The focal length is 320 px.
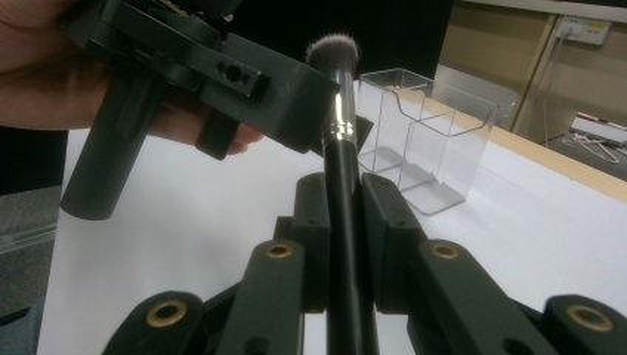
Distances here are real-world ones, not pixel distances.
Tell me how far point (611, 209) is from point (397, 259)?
1.244 feet

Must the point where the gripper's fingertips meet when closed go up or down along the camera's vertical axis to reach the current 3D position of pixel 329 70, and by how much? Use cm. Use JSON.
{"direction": "up", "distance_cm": 5.2}

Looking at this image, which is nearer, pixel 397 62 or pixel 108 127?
pixel 108 127

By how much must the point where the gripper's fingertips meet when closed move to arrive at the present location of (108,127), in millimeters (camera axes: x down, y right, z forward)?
(-32, -113, 50)

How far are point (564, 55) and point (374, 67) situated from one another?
847mm

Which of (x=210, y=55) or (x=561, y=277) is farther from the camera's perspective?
(x=561, y=277)

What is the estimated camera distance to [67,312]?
21.9 centimetres

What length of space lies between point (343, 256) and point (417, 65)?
4.441 feet

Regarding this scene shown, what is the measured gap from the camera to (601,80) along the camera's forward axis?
1296mm

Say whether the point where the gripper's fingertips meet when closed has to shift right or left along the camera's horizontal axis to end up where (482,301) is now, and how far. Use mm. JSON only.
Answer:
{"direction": "right", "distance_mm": 19}

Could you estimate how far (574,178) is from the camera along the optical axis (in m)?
0.407

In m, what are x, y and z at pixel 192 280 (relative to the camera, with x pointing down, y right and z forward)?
(0.078, -0.091, 0.244)

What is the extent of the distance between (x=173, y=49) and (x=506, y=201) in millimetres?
342

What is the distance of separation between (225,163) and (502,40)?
160.8 centimetres

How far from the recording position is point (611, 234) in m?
0.292

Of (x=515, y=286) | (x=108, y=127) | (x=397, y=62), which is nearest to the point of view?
(x=108, y=127)

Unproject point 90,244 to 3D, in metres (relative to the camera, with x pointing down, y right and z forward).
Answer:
(0.057, -0.188, 0.270)

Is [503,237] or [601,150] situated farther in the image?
[601,150]

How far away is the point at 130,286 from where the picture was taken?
238 mm

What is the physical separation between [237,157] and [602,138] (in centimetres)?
235.2

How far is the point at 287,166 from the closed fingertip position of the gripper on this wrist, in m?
0.266

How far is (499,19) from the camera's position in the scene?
4.815ft

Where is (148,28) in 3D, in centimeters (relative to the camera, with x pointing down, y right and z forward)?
(-4.3, -4.8, 9.3)

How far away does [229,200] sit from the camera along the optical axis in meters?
0.322

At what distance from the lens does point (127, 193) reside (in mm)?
328

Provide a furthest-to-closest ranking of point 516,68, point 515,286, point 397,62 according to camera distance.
point 516,68 > point 397,62 > point 515,286

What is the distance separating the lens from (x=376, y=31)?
1.136 m
